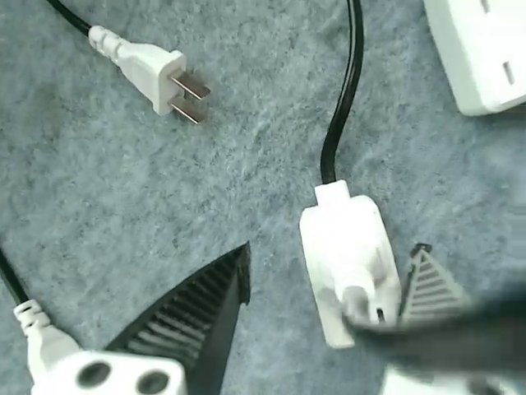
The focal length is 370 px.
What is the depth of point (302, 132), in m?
0.141
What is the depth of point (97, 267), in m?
0.166
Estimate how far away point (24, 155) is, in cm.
16.4
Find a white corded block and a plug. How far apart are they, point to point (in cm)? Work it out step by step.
White corded block: pixel (349, 259), depth ≈ 12.4 cm
Plug: pixel (154, 69), depth ≈ 12.7 cm
Difference in the image plane ≈ 9.2 cm
Depth difference = 12.7 - 12.4 = 0.3 cm
Distance = √(difference in the image plane² + depth difference²) = √(9.2² + 0.3²) = 9.2 cm
